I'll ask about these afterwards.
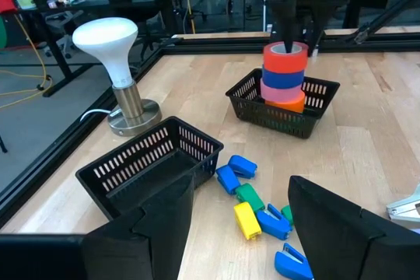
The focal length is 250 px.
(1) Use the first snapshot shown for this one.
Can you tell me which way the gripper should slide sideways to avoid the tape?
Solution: left
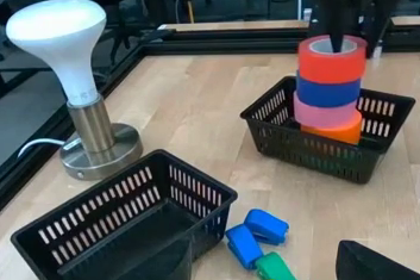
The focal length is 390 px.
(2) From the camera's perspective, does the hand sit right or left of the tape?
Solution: left
